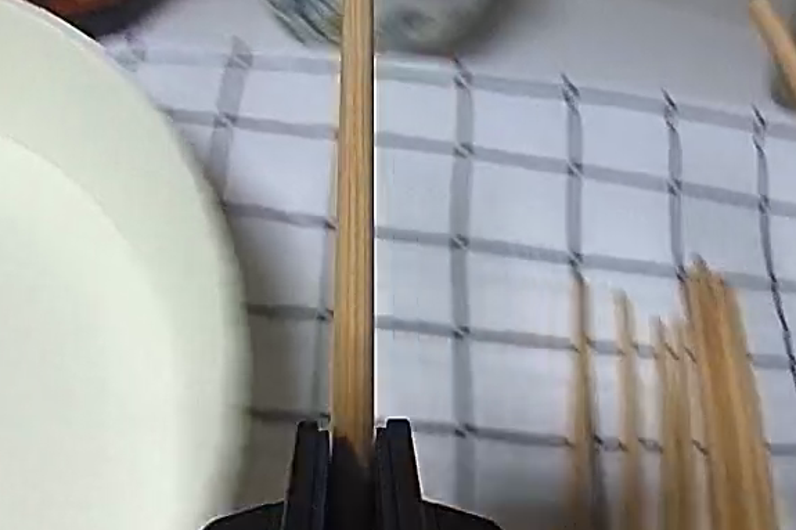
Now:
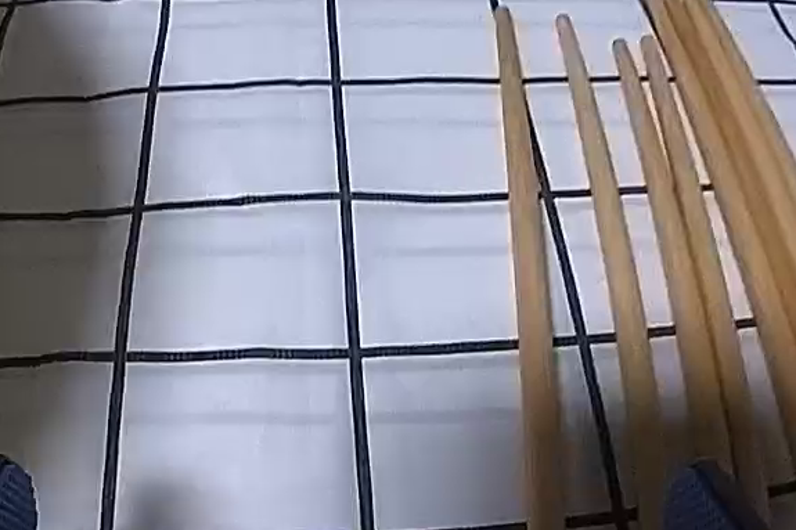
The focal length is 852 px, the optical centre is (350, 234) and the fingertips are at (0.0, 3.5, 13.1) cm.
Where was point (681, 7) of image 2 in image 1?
[709, 293]
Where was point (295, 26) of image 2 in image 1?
[429, 272]
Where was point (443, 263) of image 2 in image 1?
[517, 487]
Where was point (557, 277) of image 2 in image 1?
[592, 506]
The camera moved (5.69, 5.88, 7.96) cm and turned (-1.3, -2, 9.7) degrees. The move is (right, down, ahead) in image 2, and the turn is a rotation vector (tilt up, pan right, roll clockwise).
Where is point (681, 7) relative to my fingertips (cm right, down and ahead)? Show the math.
Match in image 1: (709, 293)
Lens distortion: too large to triangulate
Depth by eye ≈ 24.0 cm
Right of the camera ≈ 10.1 cm
Down from the camera ≈ -7.0 cm
From the fingertips = (right, down, depth) - fingertips = (10.1, -7.0, 24.0) - (0.0, 3.5, 13.1) = (10.1, -10.5, 10.9) cm
Would the fingertips close on that exact spot? no
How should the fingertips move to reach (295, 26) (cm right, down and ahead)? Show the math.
Match in image 1: (429, 272)
Lens distortion: small
Without the rotation = (429, 272) rotated by (1.3, 2, -9.7) degrees = (463, 236)
Parallax in y = 236 - 26 = 210 px
Pixels from centre = 236 - 234 = 2 px
Depth = (focal length × move down - pixels from centre × move ahead) / parallax = (852 × 5.88 - 2 × 7.96) / 210 = (5009.76 - 15.92) / 210 = 4993.84 / 210 = 23.8 cm
Right of the camera = (x - centre x) × depth / focal length = (295 - 350) × 23.8 / 852 = -1.5 cm
Down from the camera = (y - centre y) × depth / focal length = (26 - 234) × 23.8 / 852 = -5.8 cm
From the fingertips = (right, down, depth) - fingertips = (-1.5, -5.8, 23.8) - (0.0, 3.5, 13.1) = (-1.5, -9.3, 10.7) cm
Would the fingertips close on that exact spot? no
